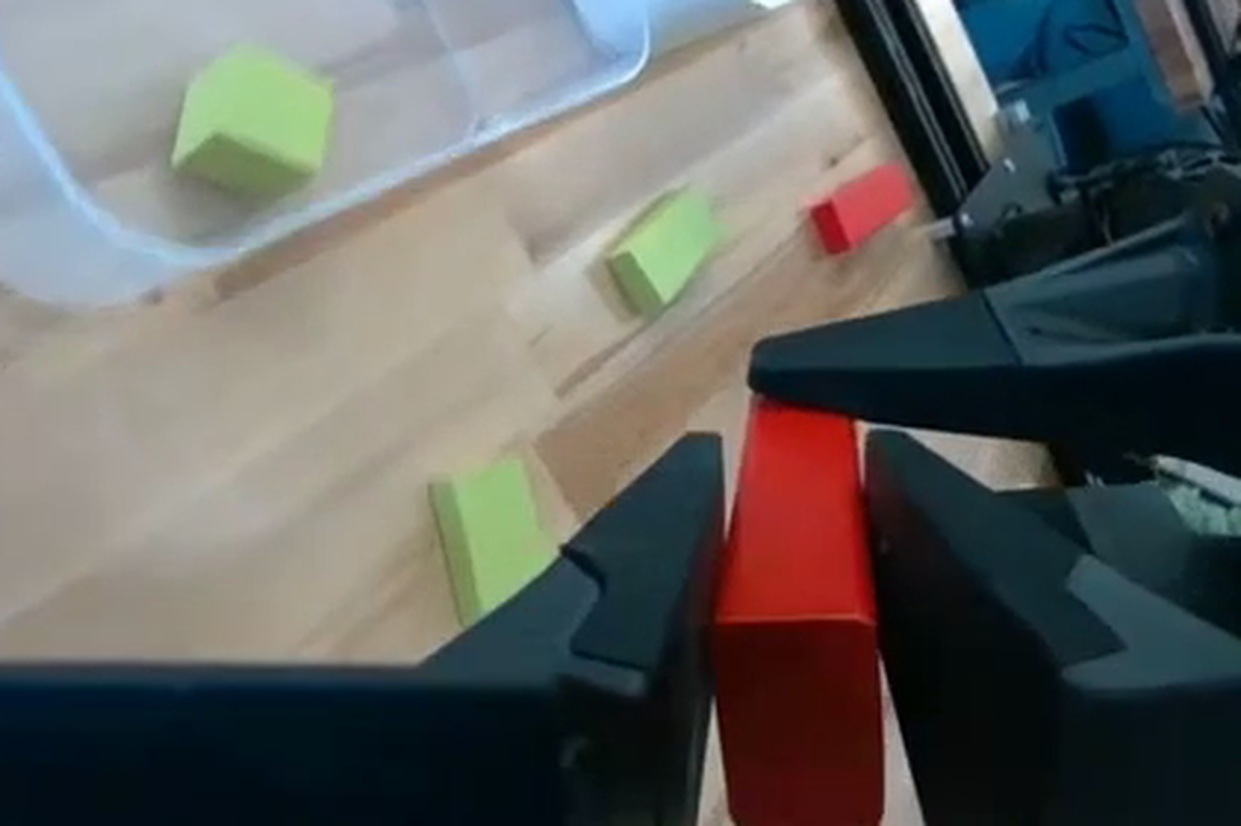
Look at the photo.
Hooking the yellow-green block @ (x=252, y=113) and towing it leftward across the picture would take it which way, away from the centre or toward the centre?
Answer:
Away from the centre.
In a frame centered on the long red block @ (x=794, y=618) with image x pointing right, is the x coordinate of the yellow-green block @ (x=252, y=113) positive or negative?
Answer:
Negative.
